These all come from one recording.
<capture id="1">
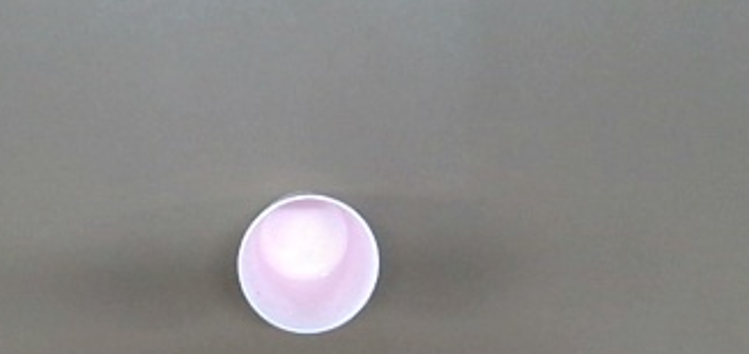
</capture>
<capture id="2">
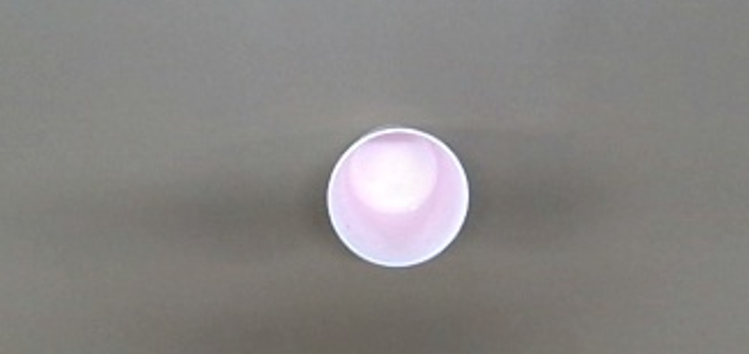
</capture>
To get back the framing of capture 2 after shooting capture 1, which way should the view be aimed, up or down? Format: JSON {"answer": "down"}
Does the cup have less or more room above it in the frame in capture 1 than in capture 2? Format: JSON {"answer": "more"}
